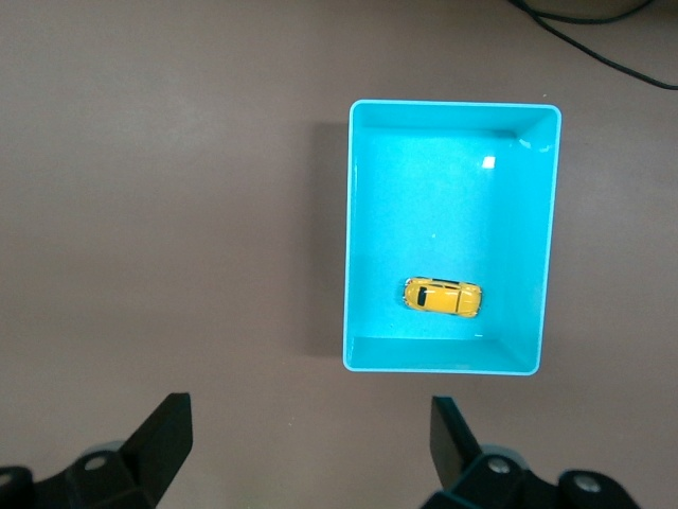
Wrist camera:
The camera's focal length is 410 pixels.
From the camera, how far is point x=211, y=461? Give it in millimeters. 623
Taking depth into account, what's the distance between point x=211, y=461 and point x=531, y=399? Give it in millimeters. 492
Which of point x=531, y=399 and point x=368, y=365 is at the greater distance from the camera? point x=531, y=399
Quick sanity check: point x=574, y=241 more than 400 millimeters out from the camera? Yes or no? yes
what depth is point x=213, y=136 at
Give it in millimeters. 563
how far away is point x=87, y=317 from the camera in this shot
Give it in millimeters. 597
